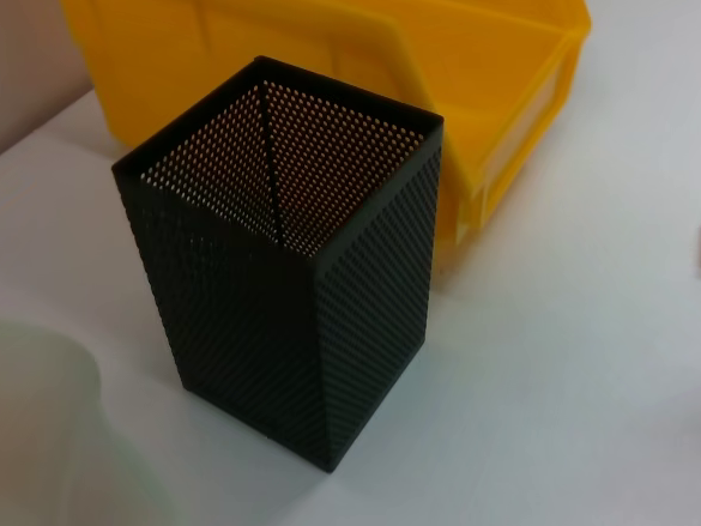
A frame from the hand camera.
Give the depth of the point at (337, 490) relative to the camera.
The point at (337, 490) sits about 25.6 centimeters away.
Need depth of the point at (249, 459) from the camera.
Estimated at 26.5 centimeters.
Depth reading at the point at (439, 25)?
It's roughly 38.0 centimeters from the lens.
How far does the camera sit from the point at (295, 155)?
The depth is 26.8 centimeters.
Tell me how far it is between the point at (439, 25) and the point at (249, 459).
Estimated: 24.0 centimeters.
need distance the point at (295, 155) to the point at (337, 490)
My estimate is 12.1 centimeters.
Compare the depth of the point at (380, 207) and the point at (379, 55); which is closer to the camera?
The point at (380, 207) is in front.
